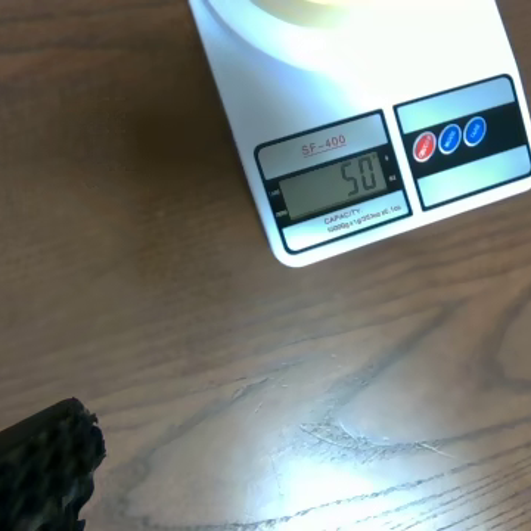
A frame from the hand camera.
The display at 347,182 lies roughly 16.2 cm from the fingertips.
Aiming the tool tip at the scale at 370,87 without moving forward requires 2.1 cm right and 4.7 cm up.
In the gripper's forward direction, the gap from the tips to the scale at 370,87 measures 18.1 cm.
